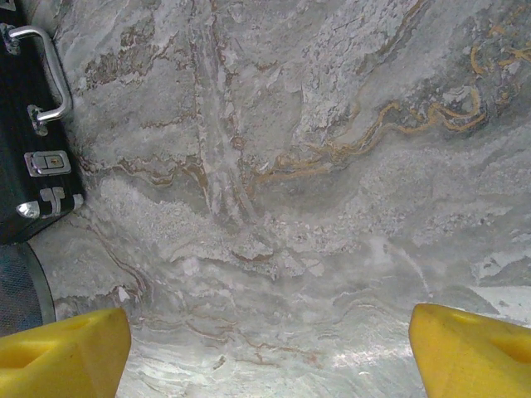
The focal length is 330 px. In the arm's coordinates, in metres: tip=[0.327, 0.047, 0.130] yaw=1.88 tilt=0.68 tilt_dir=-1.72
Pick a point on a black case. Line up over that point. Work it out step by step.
Black case: at (41, 188)
Spot straight below the gripper: (385, 232)
Offset right in the picture ≈ -0.334 m
Offset up in the picture ≈ 0.012 m
Picture right, in the arm's axes = (cos(yaw), sin(yaw)) = (cos(1.88), sin(1.88)) = (-0.304, 0.953)
Picture up, in the arm's axes = (-sin(yaw), cos(yaw)) = (-0.953, -0.304)
Move = offset right * picture right + offset up * picture up = -0.334 * (-0.304, 0.953) + 0.012 * (-0.953, -0.304) = (0.090, -0.322) m
New position = tip + move = (0.327, 0.047) + (0.090, -0.322) = (0.417, -0.275) m
Distance to move = sqrt(0.090^2 + (-0.322)^2) = 0.334 m
Lined up before the move (within 0.02 m)? 0.334 >= 0.02, so no
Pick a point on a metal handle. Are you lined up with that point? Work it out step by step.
Metal handle: at (17, 33)
Spot straight below the gripper: (385, 232)
Offset right in the picture ≈ -0.385 m
Offset up in the picture ≈ 0.176 m
Picture right, in the arm's axes = (cos(yaw), sin(yaw)) = (cos(1.88), sin(1.88)) = (-0.304, 0.953)
Picture up, in the arm's axes = (-sin(yaw), cos(yaw)) = (-0.953, -0.304)
Move = offset right * picture right + offset up * picture up = -0.385 * (-0.304, 0.953) + 0.176 * (-0.953, -0.304) = (-0.051, -0.420) m
New position = tip + move = (0.327, 0.047) + (-0.051, -0.420) = (0.276, -0.373) m
Distance to move = sqrt((-0.051)^2 + (-0.420)^2) = 0.423 m
Lined up (within 0.02 m)? 0.423 >= 0.02, so no
